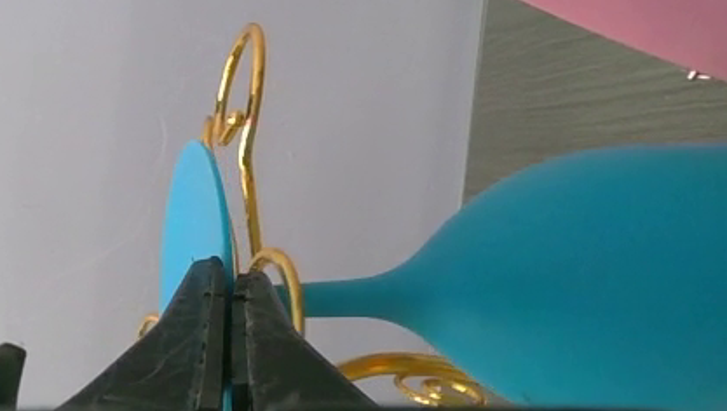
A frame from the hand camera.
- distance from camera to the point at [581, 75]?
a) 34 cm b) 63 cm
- b)
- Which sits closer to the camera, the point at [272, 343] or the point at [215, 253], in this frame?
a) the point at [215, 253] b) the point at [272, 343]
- b)
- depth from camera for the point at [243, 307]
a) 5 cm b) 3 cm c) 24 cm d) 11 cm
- d)
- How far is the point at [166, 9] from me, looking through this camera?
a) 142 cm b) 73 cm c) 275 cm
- b)
